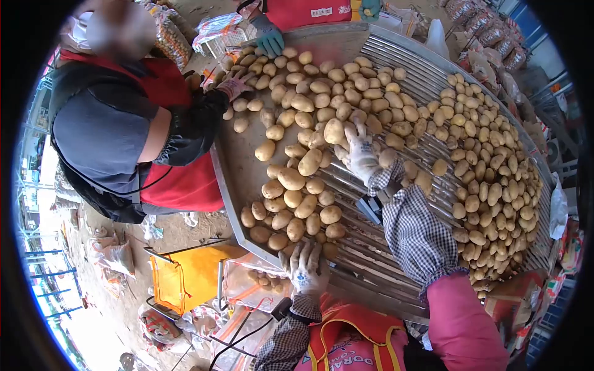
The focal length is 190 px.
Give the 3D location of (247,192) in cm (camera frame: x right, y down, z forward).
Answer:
(-16.6, 1.1, 55.2)

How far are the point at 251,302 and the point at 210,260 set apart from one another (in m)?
0.517

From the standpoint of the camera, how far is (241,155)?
1.856 feet

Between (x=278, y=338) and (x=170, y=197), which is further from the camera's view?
(x=170, y=197)

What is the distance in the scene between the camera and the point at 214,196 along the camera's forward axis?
67.2 cm

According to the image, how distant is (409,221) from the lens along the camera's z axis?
30.2 centimetres

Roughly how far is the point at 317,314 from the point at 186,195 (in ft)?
1.674

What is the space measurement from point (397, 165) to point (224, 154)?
19.47 inches

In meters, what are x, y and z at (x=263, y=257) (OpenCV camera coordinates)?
(-0.106, 0.184, 0.474)

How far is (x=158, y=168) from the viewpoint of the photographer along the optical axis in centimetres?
36.4

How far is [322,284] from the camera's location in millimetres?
422

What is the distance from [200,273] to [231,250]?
0.851ft

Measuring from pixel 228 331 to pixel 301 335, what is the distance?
2.044 ft

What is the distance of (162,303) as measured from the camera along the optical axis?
60.9 cm

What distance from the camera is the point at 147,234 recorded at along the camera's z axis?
134.2 centimetres

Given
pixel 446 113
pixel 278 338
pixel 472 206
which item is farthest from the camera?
pixel 446 113

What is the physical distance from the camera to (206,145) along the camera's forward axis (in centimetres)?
38.1

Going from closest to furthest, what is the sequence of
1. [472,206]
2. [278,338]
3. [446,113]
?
[278,338], [472,206], [446,113]

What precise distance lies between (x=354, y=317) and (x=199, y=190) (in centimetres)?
58.6

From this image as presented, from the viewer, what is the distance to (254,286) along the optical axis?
2.890 ft

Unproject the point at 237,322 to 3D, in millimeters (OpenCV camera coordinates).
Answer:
(-344, 701, 768)

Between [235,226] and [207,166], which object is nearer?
[235,226]
